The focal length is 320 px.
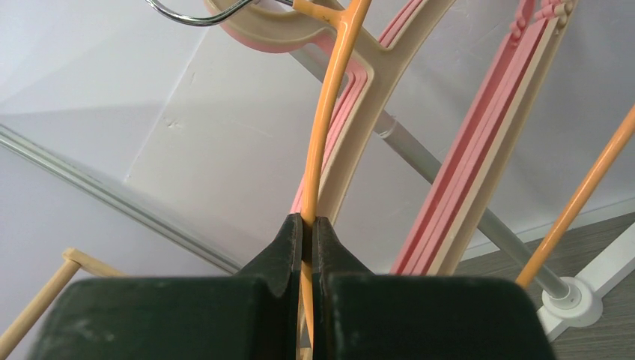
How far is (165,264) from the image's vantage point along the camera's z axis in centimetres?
83.6

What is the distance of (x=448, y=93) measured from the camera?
419 millimetres

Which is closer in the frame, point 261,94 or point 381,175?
point 261,94

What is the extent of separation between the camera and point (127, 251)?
796 millimetres

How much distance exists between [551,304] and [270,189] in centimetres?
48.2

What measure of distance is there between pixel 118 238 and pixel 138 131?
32.4 centimetres

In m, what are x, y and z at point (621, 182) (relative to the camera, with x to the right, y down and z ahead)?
(0.423, -0.002, 0.441)

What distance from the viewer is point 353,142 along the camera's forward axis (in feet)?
0.60

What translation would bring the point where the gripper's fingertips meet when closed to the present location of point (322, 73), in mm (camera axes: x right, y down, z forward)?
(10, -111, 121)

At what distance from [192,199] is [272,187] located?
0.739 feet

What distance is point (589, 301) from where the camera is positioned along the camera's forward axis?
0.40 meters

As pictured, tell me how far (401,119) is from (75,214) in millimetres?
770

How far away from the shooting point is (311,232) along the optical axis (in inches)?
4.78

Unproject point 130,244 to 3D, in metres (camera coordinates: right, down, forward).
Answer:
(-0.457, 0.150, 0.804)

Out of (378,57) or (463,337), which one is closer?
(463,337)

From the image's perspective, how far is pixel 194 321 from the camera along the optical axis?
0.102 feet

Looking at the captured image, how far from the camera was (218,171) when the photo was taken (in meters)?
0.65

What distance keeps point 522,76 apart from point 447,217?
0.12 metres

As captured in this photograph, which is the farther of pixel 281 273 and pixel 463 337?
pixel 281 273

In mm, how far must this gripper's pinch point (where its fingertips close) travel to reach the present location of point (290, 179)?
468

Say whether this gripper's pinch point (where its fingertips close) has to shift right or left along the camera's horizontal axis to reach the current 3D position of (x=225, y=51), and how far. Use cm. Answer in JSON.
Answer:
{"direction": "left", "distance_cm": 12.2}

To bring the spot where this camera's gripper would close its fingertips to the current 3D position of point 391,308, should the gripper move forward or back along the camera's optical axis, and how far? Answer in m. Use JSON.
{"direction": "back", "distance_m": 0.117}

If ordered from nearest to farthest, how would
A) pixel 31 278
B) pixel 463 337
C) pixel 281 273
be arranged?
pixel 463 337, pixel 281 273, pixel 31 278

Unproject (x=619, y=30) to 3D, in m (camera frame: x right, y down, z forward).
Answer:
(0.313, -0.157, 0.329)

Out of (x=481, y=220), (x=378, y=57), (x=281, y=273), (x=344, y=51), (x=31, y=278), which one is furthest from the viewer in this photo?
(x=31, y=278)

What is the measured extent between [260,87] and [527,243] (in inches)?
19.60

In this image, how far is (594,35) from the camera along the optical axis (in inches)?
13.28
